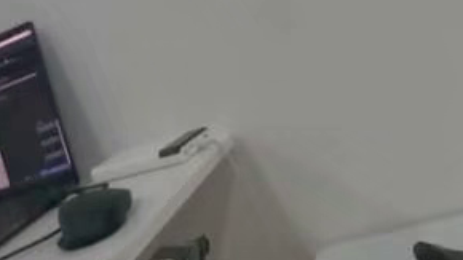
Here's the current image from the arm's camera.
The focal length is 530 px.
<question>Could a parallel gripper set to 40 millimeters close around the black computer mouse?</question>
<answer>no</answer>
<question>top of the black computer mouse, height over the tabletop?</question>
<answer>249 millimeters</answer>
